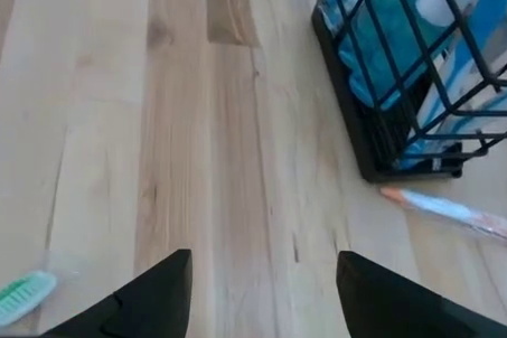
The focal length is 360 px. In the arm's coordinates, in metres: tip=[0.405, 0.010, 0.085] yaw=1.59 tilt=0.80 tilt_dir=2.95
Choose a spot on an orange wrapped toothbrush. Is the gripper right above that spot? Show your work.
Orange wrapped toothbrush: pixel (477, 218)
Going straight down, the gripper lands at: (213, 308)
Error right in the image ≈ 0.185 m
Error up in the image ≈ 0.064 m
Image right, in the arm's axes = (cos(yaw), sin(yaw)) = (cos(1.59), sin(1.59)) = (-0.019, 1.000)
Image up, in the arm's axes = (-sin(yaw), cos(yaw)) = (-1.000, -0.019)
Move = error right × image right + error up × image up = 0.185 × (-0.019, 1.000) + 0.064 × (-1.000, -0.019) = (-0.068, 0.184) m
Goal = tip + move = (0.405, 0.010) + (-0.068, 0.184) = (0.337, 0.194) m
Distance to move = √((-0.068)² + 0.184²) = 0.196 m
Lined up (within 0.02 m)? 0.196 ≥ 0.02, so no
